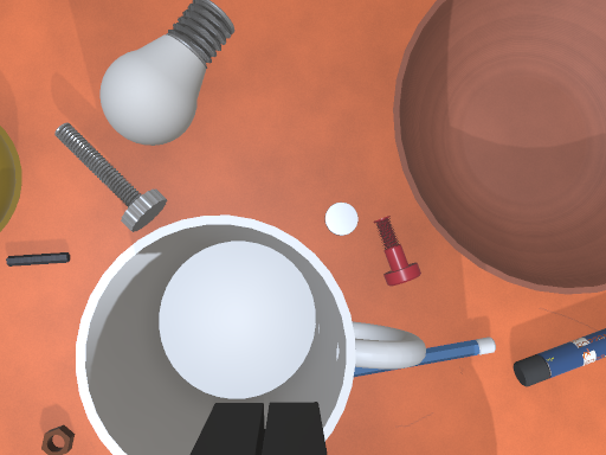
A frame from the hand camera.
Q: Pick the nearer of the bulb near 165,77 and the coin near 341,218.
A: The bulb
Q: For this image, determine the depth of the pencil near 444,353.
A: 27.3 centimeters
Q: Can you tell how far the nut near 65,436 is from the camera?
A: 25.9 centimeters
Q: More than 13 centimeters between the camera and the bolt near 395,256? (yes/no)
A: Yes
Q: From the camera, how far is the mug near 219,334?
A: 27.0 centimeters
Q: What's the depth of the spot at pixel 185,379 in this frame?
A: 26.7 centimeters
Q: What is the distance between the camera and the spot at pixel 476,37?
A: 28.0 centimeters
